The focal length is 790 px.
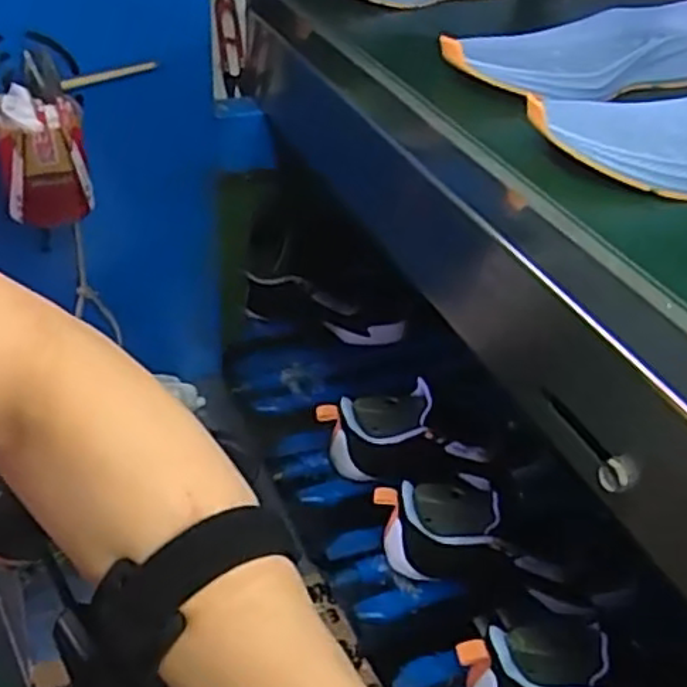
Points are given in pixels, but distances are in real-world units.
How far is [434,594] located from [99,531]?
48.8 cm

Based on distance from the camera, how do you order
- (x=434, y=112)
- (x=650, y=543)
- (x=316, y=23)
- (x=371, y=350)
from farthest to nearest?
(x=371, y=350) → (x=316, y=23) → (x=434, y=112) → (x=650, y=543)

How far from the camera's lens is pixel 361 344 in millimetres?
967

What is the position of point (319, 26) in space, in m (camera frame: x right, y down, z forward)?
(-0.022, -0.285, 0.705)

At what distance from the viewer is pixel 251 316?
990mm

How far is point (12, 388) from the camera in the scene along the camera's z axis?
28.4cm

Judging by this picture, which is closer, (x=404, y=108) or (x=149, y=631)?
(x=149, y=631)

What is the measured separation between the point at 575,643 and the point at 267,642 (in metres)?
0.373

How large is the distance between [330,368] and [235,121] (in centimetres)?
34.7

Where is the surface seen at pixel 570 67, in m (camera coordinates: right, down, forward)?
(0.165, -0.201, 0.571)

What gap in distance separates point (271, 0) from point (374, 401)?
0.392 metres

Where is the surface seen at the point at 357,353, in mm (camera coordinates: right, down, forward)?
(17, 12, 967)

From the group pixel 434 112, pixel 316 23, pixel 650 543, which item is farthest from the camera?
pixel 316 23

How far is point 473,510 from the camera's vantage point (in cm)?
67.9

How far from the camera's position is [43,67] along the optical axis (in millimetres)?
612

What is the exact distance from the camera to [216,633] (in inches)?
10.74

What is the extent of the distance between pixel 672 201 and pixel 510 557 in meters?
0.345

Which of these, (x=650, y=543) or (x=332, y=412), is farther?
(x=332, y=412)

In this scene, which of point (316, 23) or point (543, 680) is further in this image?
point (316, 23)

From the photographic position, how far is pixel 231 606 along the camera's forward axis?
27.6 centimetres

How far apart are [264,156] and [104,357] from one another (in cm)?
43.9

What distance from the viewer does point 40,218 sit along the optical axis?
625 mm

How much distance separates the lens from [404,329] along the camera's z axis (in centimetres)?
96.8
